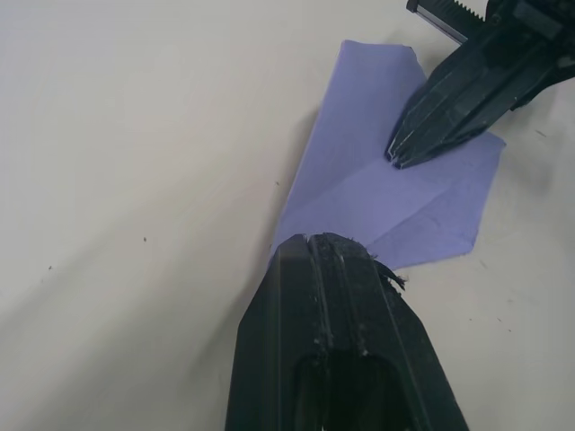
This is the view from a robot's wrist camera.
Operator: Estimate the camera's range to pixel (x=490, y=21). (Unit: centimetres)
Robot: It's roughly 12.9 cm from the lens.
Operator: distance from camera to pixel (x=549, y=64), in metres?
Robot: Approximately 0.122 m.
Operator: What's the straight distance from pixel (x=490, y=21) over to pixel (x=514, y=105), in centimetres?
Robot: It comes to 3.3 cm.
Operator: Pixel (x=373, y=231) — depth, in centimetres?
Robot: Maybe 11.3 cm.
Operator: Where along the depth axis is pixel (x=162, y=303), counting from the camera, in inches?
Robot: Estimated at 3.7 in.
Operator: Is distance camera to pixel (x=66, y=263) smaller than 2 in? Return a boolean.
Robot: False
